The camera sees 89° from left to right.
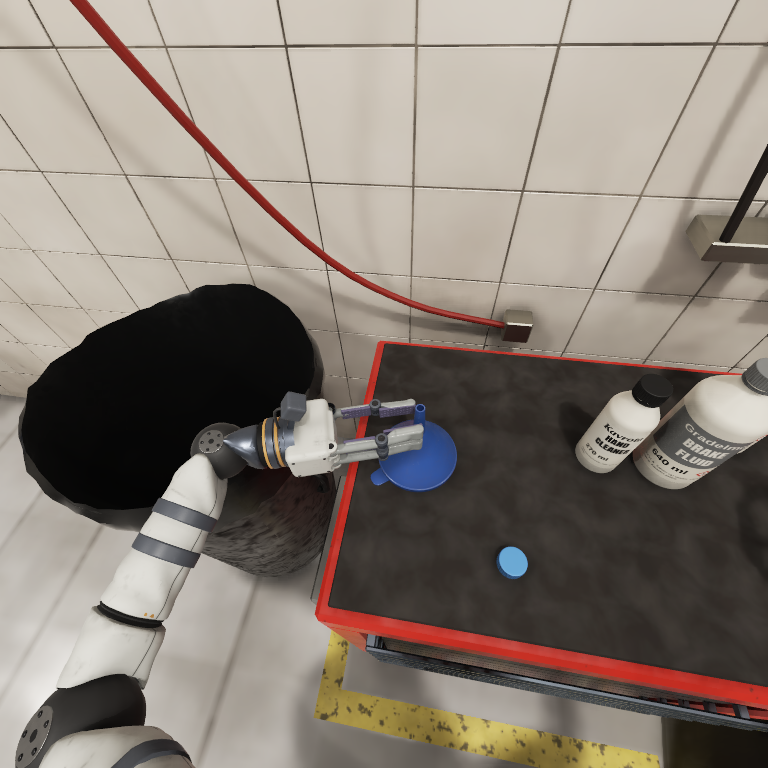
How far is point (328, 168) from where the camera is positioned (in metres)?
0.71

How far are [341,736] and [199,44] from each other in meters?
1.51

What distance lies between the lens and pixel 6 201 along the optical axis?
2.902ft

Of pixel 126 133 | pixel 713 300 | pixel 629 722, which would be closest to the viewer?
pixel 126 133

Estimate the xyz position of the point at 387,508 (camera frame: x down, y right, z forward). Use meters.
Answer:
(0.169, 0.005, 0.524)

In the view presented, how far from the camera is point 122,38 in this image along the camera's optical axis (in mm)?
602

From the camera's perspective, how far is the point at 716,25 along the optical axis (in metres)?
0.49

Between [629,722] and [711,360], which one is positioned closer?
[711,360]

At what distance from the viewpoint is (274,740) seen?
100.4 cm

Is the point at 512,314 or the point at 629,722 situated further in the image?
the point at 629,722

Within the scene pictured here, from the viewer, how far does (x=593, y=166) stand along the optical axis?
638 mm

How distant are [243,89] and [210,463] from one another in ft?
1.98

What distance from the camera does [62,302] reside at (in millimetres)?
1144

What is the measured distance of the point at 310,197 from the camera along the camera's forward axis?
0.76 metres

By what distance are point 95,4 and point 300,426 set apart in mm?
706

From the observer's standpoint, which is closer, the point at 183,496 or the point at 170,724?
the point at 183,496

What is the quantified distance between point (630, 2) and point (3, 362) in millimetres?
2089

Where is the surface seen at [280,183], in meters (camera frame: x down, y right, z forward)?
(-0.388, -0.200, 0.747)

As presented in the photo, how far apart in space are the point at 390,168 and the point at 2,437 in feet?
6.34

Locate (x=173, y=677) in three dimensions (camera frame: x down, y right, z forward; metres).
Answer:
(0.831, -0.596, 1.092)

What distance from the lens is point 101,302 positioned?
1115mm

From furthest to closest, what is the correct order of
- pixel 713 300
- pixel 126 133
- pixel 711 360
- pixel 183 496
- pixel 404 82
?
pixel 711 360, pixel 713 300, pixel 126 133, pixel 404 82, pixel 183 496

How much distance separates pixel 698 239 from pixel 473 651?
733 millimetres
